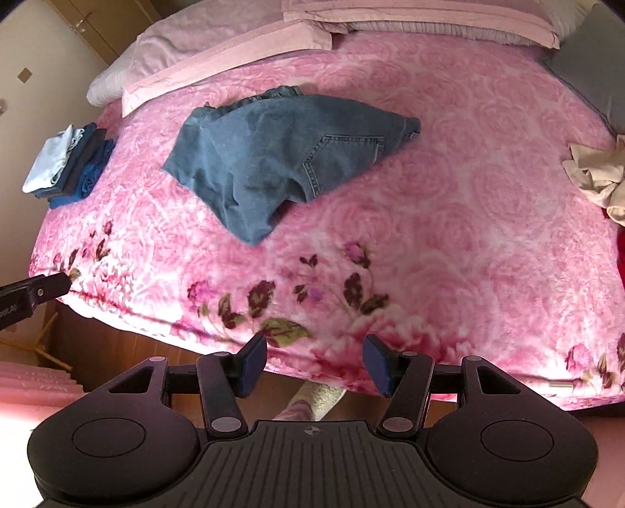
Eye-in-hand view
Query: Guess how far pixel (201,384) is from the lens.
Result: 7.6 cm
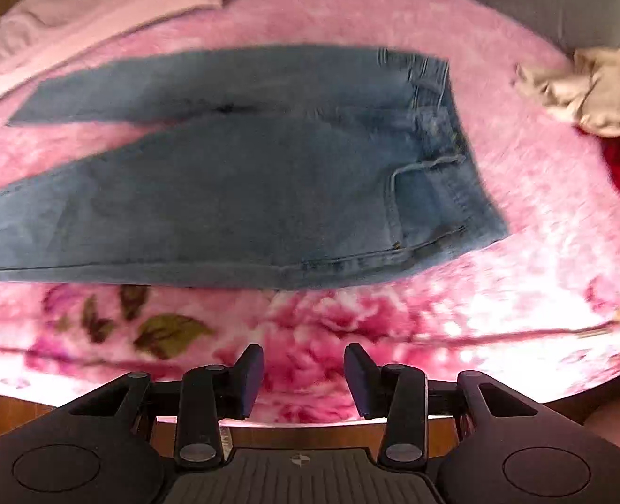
Query: Guess how far pixel (519,256) is from the lens.
Result: 32.0 cm
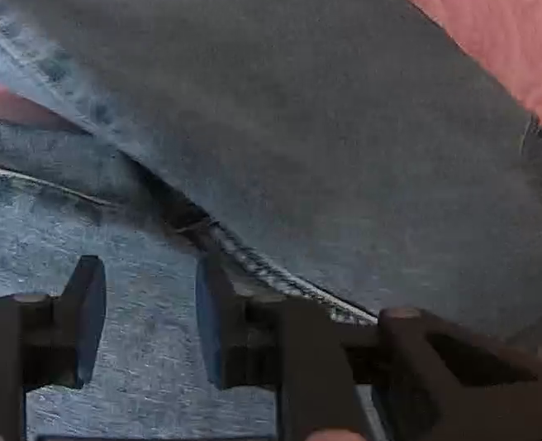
Query: Guess how far pixel (155,206) is from the lens.
Result: 23.5 cm
